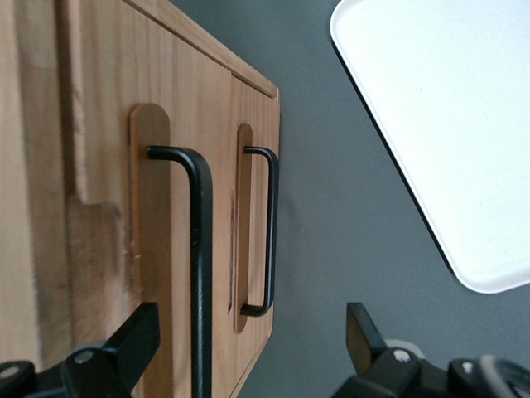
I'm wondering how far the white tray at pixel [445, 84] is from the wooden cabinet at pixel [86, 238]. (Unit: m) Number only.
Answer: 0.389
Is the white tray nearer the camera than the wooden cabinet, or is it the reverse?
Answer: wooden cabinet
